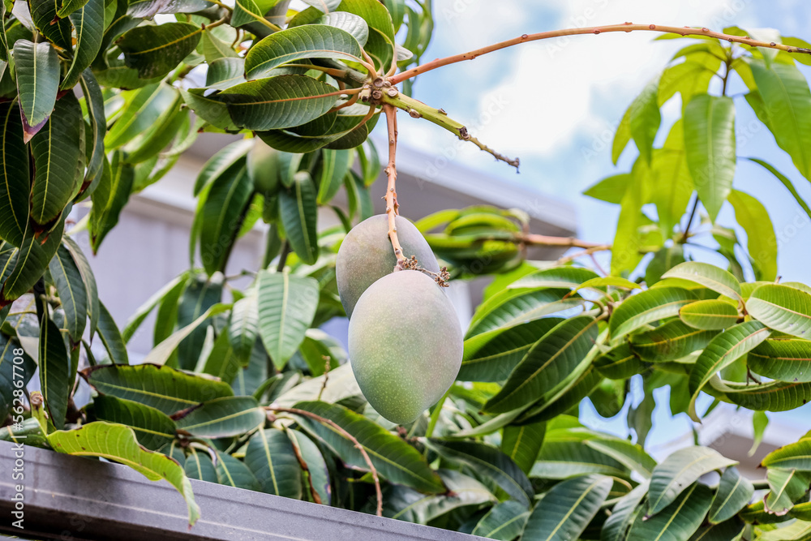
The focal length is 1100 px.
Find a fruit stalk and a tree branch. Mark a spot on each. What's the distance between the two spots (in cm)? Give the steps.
Fruit stalk: pixel (392, 186), depth ~ 81.3 cm
Tree branch: pixel (348, 437), depth ~ 112.2 cm
Gap in the image plane ~ 23.9 cm
Depth gap = 112.2 - 81.3 = 30.9 cm
Total distance = sqrt(gap in the image plane**2 + depth gap**2) = sqrt(23.9**2 + 30.9**2) = 39.1 cm
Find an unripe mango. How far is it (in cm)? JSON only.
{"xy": [404, 345], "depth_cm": 74.4}
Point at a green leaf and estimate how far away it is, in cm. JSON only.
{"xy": [126, 454], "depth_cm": 77.0}
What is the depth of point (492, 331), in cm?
117.2
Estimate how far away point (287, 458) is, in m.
1.102
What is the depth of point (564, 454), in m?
1.337
